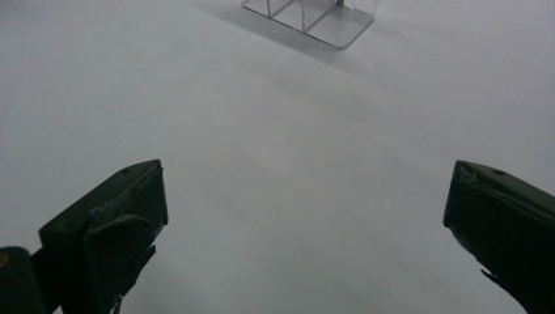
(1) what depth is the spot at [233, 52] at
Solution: Somewhere near 0.262 m.
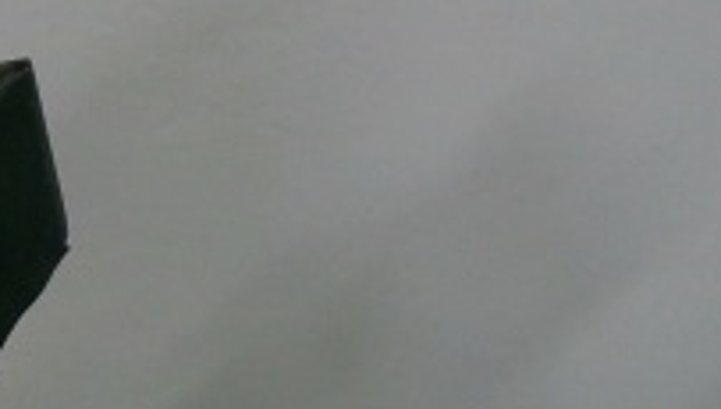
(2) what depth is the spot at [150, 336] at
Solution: Somewhere near 0.154 m.
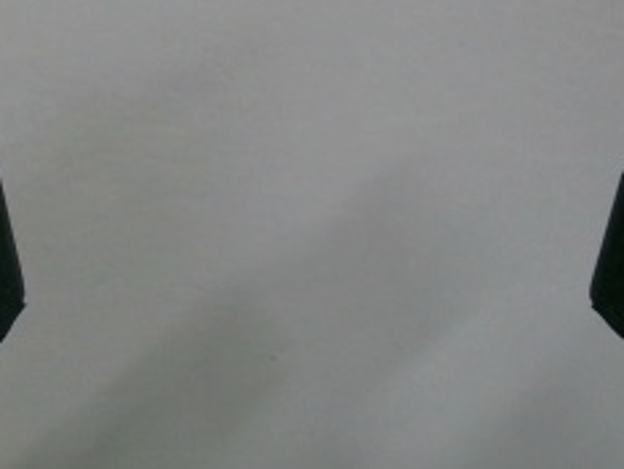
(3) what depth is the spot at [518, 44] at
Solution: Somewhere near 0.200 m.
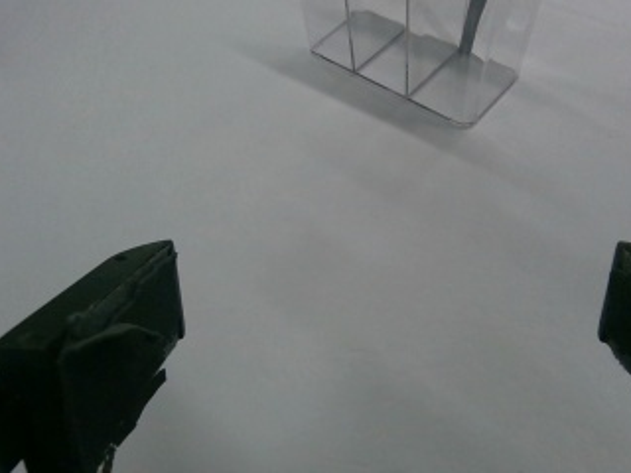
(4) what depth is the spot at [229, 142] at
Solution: Somewhere near 0.260 m.
